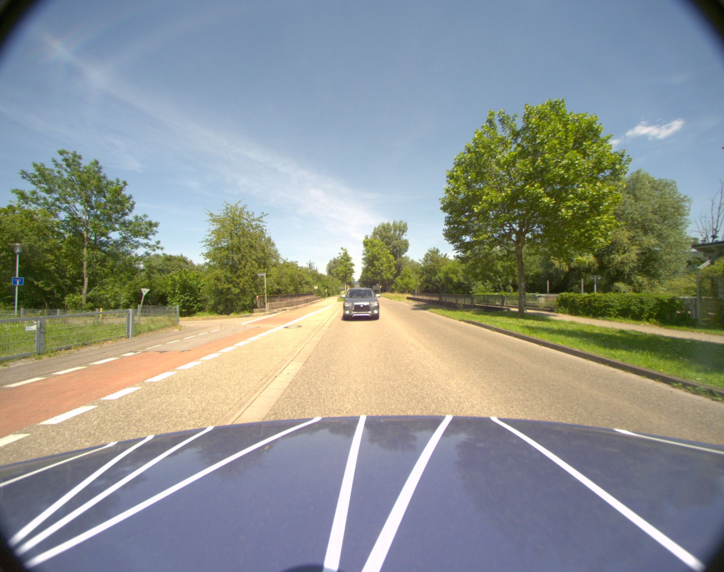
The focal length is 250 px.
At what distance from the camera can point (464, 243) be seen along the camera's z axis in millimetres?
20054

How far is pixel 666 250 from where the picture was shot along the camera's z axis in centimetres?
2399

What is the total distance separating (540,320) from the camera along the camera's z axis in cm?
1593

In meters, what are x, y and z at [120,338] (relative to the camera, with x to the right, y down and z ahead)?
(-9.05, 1.85, 9.46)

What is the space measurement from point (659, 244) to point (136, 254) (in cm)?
5119

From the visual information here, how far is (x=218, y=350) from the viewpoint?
7.43 meters

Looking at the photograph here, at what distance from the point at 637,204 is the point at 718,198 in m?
14.4

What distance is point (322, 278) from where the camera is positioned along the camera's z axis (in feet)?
188

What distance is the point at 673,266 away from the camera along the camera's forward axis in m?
26.3

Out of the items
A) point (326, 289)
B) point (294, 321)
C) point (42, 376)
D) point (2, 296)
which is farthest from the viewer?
point (326, 289)

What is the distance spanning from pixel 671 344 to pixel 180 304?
26.8 metres

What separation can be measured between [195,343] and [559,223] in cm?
1727

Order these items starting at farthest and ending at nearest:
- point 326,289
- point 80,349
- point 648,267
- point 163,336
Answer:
1. point 326,289
2. point 648,267
3. point 163,336
4. point 80,349

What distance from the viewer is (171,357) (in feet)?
22.8

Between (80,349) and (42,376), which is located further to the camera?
(80,349)

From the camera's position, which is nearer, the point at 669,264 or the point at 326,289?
the point at 669,264

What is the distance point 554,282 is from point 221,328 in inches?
1527

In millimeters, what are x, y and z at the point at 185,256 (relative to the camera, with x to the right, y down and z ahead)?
(-26644, -4848, 38076)

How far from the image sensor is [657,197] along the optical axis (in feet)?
88.4

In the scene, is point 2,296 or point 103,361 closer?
point 103,361

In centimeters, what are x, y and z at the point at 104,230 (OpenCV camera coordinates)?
(-2171, -489, 2131)

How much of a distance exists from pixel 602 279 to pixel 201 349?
35166mm

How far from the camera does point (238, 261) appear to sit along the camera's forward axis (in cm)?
2006
